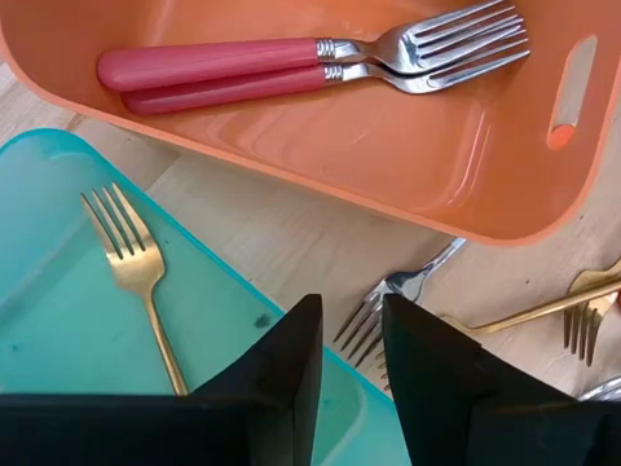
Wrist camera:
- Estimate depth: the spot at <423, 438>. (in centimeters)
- 7.6 centimeters
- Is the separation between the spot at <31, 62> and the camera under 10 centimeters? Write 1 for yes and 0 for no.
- 0
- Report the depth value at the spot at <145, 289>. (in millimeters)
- 201 millimeters
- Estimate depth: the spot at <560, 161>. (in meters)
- 0.162 meters
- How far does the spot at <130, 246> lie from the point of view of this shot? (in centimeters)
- 20.0 centimeters
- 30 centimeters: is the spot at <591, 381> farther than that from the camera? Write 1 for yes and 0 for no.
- 0
